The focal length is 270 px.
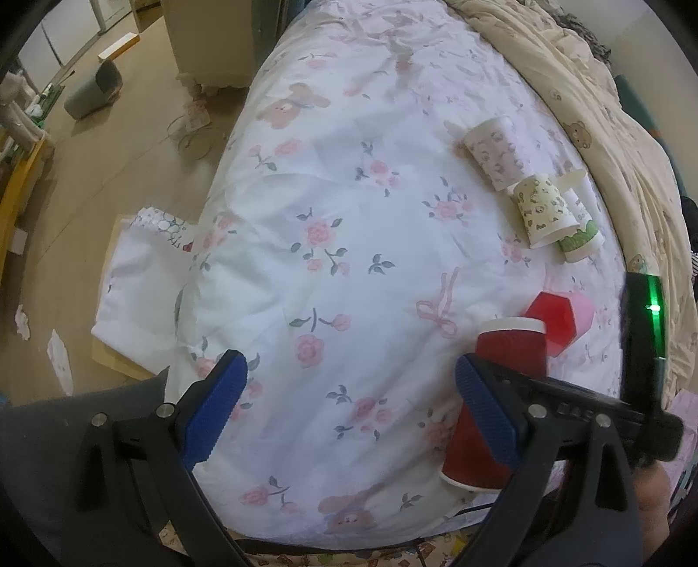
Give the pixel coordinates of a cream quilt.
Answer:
(611,108)

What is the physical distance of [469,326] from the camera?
22.4 centimetres

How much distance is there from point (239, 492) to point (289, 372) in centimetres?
9.5

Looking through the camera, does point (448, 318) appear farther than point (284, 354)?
Yes

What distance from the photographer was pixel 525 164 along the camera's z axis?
0.214m

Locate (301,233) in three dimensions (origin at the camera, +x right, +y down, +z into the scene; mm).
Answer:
(-33, -35, 186)

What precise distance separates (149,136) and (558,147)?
1.130m

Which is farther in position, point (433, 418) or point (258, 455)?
point (433, 418)

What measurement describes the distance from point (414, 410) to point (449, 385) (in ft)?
0.127

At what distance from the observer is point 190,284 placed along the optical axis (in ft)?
0.553

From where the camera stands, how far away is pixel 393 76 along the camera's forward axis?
238mm

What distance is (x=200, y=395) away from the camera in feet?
0.253

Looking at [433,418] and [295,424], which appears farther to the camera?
[433,418]

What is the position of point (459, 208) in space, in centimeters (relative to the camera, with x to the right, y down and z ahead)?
(10.9, -7.4, 24.2)

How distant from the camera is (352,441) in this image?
17.1 centimetres

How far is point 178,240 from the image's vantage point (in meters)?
0.456

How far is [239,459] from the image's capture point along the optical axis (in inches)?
5.23

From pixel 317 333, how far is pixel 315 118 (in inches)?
6.80

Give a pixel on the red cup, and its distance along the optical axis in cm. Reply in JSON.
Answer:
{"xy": [508, 362], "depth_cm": 16.6}
